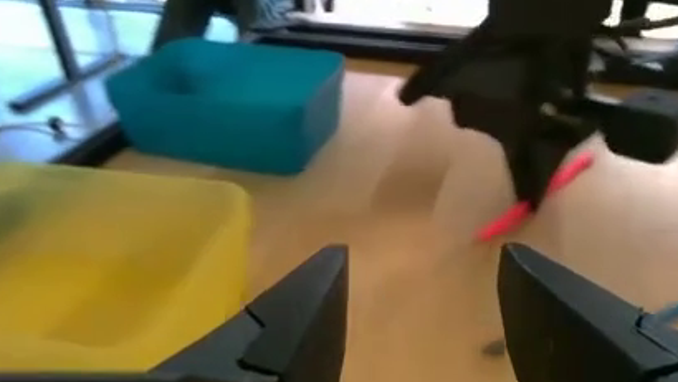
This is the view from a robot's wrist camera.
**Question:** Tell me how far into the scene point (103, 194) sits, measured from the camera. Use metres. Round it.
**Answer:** Approx. 0.35 metres

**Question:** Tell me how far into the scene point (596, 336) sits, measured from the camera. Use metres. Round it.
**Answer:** Approx. 0.07 metres

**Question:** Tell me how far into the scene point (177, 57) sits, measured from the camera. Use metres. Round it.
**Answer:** Approx. 0.56 metres

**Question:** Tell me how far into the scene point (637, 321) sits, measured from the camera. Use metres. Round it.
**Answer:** Approx. 0.07 metres

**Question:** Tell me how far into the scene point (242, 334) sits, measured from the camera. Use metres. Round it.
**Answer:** Approx. 0.07 metres

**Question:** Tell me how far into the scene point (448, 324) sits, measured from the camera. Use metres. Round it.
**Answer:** Approx. 0.31 metres

